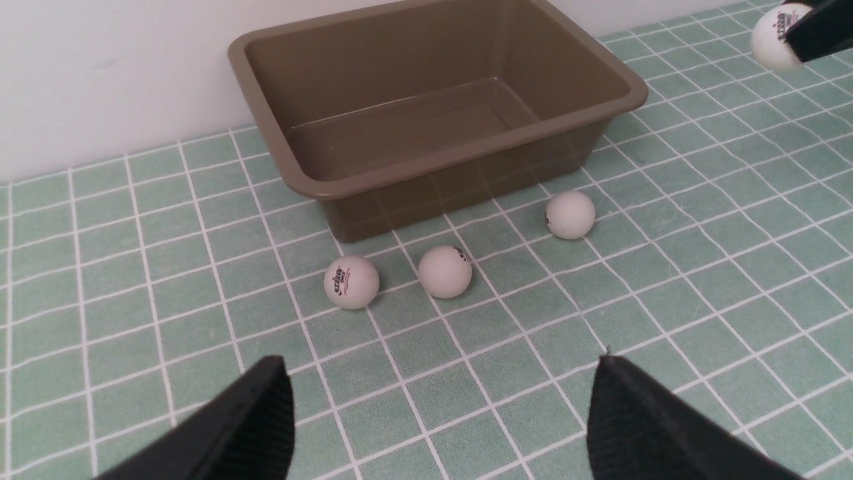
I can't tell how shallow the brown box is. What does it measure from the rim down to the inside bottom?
~0.09 meters.
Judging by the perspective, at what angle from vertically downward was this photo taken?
~44 degrees.
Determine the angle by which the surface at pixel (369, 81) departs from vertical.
~6 degrees.
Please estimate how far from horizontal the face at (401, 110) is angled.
~3 degrees.
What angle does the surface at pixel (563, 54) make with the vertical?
~10 degrees.
